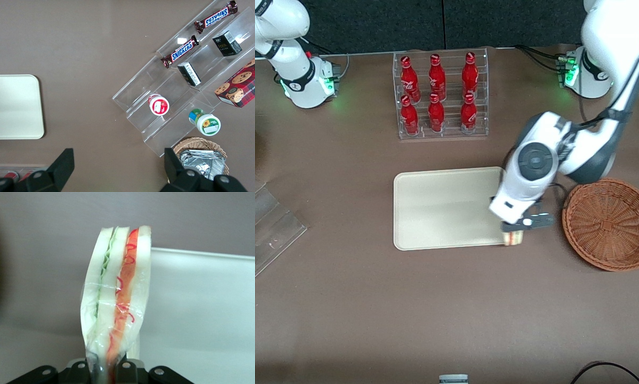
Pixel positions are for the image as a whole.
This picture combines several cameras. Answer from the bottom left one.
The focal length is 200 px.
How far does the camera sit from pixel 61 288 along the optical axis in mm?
293

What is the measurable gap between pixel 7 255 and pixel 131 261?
217 mm

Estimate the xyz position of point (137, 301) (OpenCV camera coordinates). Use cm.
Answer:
(0.7, 1.0, 14.1)

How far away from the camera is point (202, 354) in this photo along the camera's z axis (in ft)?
1.037

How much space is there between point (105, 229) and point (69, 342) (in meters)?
0.210

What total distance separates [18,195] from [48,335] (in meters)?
0.207

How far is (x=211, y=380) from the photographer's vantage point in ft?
1.080

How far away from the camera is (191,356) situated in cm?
31.8

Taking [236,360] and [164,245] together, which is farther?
[236,360]

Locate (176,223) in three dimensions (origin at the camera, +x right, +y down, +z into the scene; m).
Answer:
(0.066, -0.086, 0.265)

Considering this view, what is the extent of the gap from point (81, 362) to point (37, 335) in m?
0.230

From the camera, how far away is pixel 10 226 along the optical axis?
0.270 m

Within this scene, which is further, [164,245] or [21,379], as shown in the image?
[164,245]

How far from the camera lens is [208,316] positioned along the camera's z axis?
11.74 inches

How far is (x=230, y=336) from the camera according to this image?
0.307m

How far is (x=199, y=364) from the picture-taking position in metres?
0.321

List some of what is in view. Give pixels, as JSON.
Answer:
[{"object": "clear-wrapped sandwich", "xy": [118, 299]}]

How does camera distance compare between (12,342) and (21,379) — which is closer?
(21,379)
